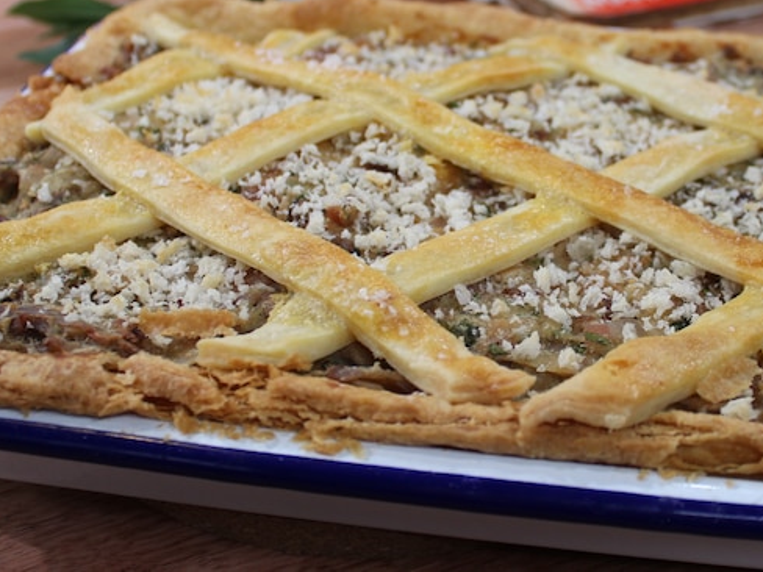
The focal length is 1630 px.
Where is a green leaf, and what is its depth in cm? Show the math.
Position in the image: (63, 10)
Endpoints: (8, 11), (116, 7)
Size in pixels = √((116 - 8)² + (11 - 7)²) = 108 px
True size ≈ 5.0 cm
Distance = focal length · true size / size in pixels = 1630 · 5.0 / 108 = 75.5 cm
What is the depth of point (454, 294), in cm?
54.9
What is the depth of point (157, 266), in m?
0.551
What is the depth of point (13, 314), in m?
0.533
